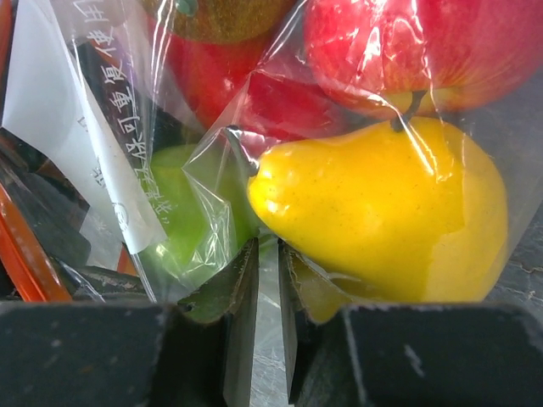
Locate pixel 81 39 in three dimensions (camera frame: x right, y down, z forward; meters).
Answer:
(-0.064, -0.056, 0.111)

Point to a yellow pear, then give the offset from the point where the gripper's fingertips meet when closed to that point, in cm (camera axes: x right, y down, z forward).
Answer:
[382, 212], offset (3.8, -1.4, -4.0)

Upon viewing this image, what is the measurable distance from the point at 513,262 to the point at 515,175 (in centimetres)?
3.7

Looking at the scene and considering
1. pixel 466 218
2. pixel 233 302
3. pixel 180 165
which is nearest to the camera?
pixel 233 302

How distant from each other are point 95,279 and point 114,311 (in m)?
0.107

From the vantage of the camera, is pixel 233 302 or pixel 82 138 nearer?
pixel 233 302

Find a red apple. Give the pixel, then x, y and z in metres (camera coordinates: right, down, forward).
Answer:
[424,51], at (0.050, -0.050, 0.106)

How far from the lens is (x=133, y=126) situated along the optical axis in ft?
0.397

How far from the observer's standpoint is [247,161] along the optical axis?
0.120 m

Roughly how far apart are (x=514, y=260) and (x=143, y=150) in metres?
0.160

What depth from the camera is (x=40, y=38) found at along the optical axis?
0.129m

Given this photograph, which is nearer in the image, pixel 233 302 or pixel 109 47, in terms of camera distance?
pixel 233 302

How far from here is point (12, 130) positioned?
130 millimetres

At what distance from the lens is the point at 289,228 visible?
0.115 metres

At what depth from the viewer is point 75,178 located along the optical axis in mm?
145

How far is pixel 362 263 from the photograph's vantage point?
0.370ft

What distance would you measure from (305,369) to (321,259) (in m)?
0.058

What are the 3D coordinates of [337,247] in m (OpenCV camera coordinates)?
(0.022, 0.014, 0.112)

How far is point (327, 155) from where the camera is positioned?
0.115 metres
